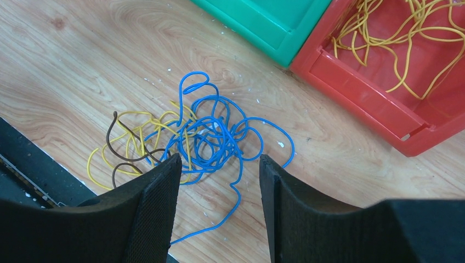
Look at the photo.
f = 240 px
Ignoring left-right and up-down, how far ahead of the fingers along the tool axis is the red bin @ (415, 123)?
Around 3.3cm forward.
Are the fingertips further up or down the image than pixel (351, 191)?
In the image, the fingertips appear further up.
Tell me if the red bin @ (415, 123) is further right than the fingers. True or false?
true
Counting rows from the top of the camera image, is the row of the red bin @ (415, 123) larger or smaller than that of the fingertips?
The row number is smaller for the red bin @ (415, 123).
